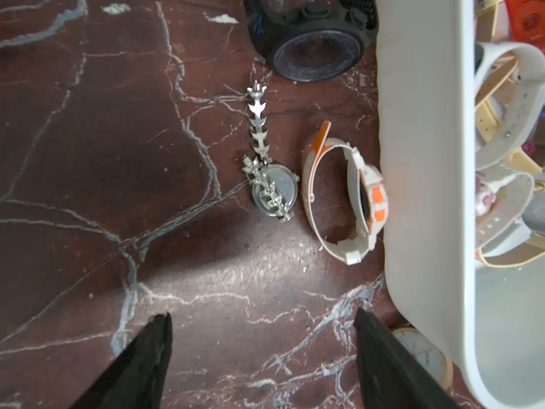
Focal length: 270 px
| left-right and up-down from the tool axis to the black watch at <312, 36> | 0.021 meters to the right, then 0.084 meters up |
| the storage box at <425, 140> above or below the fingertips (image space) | above |
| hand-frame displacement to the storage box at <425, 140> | 0.074 meters to the right, then 0.045 meters up, then 0.053 meters forward |
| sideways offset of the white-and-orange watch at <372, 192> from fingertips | 0.054 meters to the right |
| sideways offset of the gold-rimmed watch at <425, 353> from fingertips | 0.100 meters to the right |
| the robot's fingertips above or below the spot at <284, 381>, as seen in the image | above |
